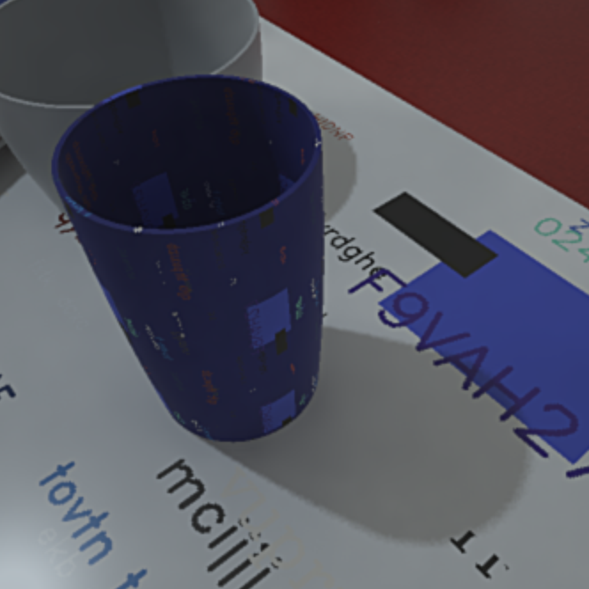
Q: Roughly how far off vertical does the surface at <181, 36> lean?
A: 7°
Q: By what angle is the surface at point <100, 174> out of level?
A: 89°
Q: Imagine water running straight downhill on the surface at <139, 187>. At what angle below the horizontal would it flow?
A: 88°
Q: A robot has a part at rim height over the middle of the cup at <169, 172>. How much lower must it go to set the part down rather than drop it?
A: 0.124 meters
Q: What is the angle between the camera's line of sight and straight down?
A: 43°
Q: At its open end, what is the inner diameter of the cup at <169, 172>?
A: 0.087 meters
